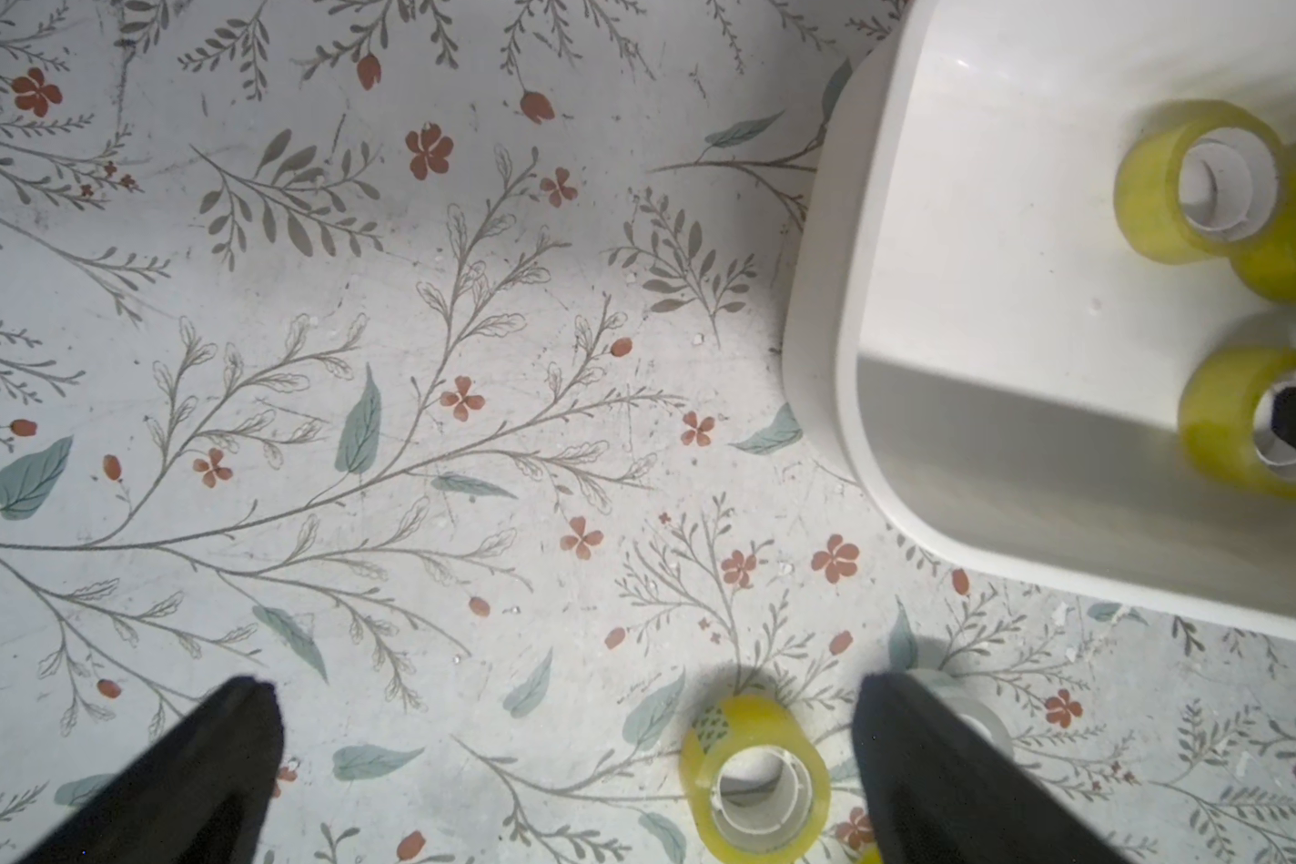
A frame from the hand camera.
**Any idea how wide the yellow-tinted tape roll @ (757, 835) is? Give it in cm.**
~4.7 cm.

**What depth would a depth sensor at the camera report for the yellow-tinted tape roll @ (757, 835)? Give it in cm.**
~21.6 cm.

